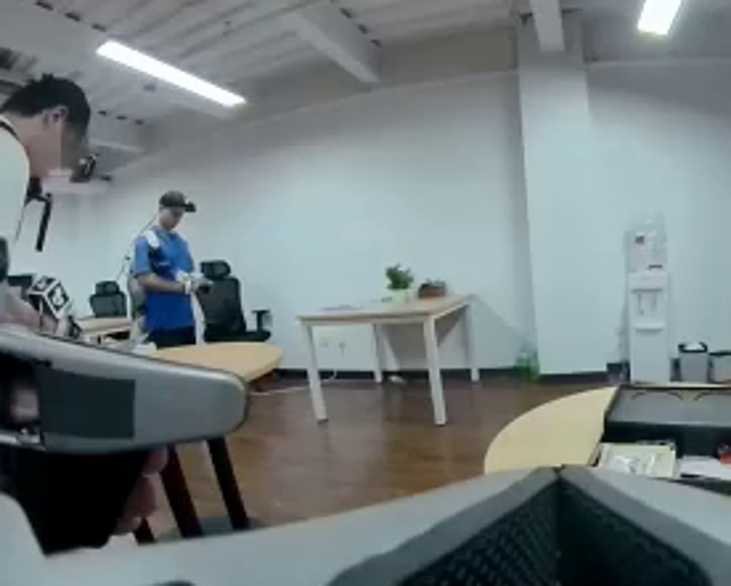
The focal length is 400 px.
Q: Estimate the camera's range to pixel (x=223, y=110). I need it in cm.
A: ~432.2 centimeters
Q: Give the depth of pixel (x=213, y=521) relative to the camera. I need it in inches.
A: ~68.4 inches
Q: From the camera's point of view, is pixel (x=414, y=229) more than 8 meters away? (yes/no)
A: no
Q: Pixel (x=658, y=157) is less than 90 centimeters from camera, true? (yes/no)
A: no
